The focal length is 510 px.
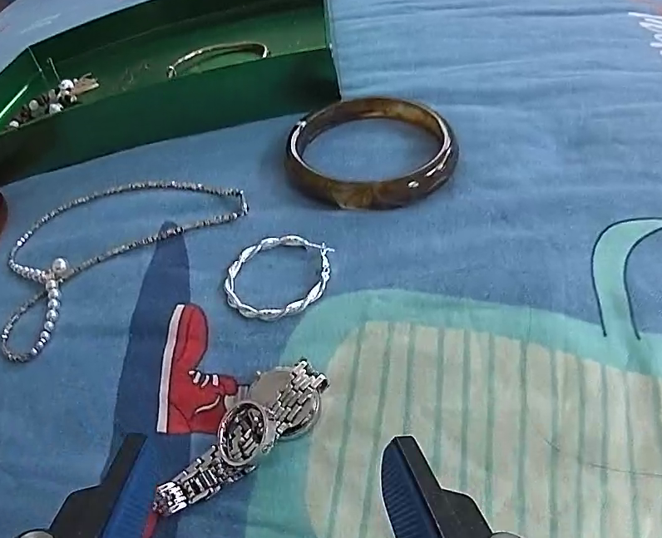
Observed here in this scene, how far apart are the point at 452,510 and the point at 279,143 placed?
0.193 meters

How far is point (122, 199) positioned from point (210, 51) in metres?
0.161

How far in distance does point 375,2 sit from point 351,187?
252 mm

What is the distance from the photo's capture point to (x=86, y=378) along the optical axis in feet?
0.553

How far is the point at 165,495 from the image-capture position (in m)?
0.136

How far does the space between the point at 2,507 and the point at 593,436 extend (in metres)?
0.195

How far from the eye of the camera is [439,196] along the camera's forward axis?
200 mm

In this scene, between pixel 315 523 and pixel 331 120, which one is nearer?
pixel 315 523

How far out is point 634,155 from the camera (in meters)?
0.201

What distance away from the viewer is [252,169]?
230mm

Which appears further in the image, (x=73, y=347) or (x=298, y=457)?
(x=73, y=347)

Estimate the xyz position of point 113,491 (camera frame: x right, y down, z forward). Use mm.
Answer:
(-40, 41, 83)

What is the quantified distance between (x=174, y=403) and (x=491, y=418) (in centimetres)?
10.0

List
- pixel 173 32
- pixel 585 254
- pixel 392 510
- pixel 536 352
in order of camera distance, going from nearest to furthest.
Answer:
1. pixel 392 510
2. pixel 536 352
3. pixel 585 254
4. pixel 173 32

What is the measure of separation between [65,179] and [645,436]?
300 millimetres

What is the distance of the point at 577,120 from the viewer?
225 mm

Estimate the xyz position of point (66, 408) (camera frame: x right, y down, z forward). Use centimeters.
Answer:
(-9.5, 5.0, 16.2)

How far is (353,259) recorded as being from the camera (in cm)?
18.4

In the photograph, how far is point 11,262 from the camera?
0.222m

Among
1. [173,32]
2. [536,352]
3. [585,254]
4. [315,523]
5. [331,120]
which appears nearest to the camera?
[315,523]

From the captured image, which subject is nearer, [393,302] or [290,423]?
[290,423]

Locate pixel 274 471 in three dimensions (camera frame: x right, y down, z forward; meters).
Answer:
(-0.016, 0.059, 0.140)

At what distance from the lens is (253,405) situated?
151 millimetres
